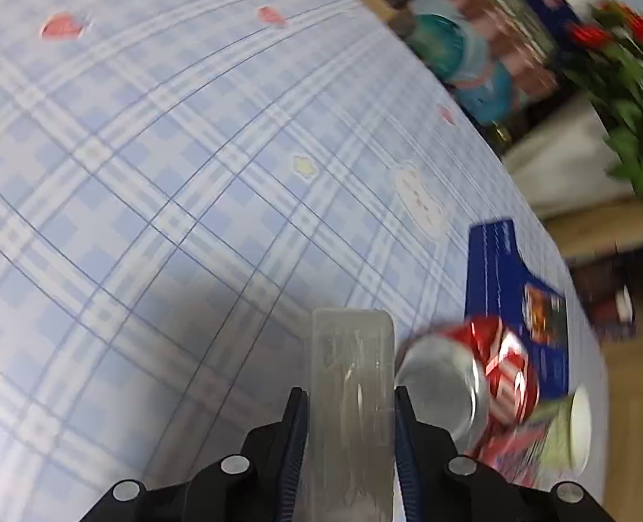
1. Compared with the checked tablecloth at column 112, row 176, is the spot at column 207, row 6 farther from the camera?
Yes.
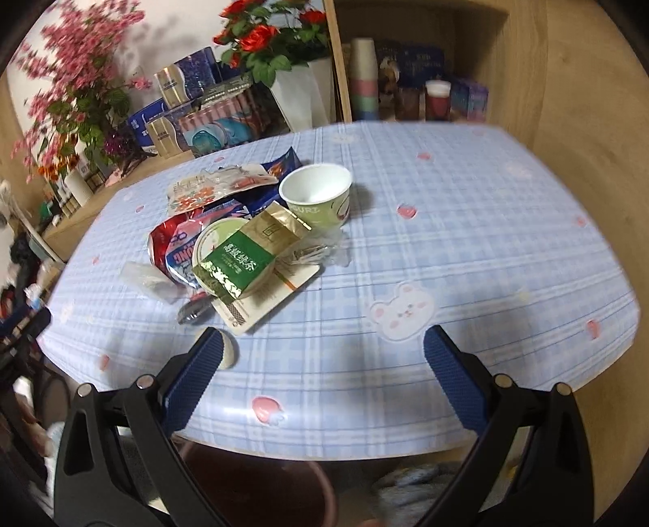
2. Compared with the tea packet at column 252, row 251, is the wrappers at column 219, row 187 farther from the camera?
Yes.
